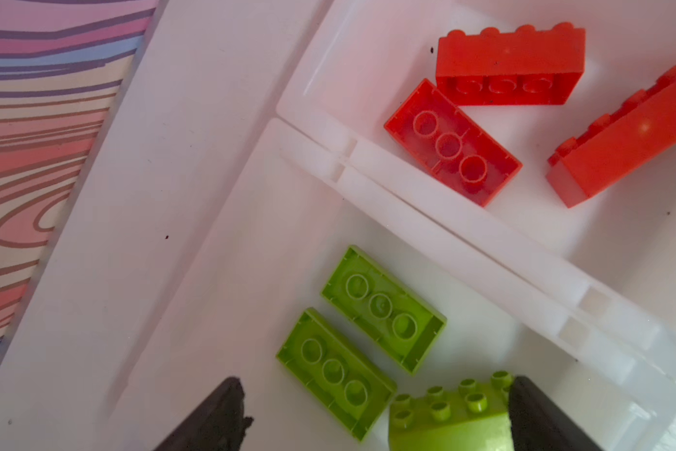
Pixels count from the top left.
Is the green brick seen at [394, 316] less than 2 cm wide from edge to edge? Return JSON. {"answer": false}
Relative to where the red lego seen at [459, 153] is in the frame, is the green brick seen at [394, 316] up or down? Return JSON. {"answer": "down"}
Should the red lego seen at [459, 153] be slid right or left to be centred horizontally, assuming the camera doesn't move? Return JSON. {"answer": "left"}
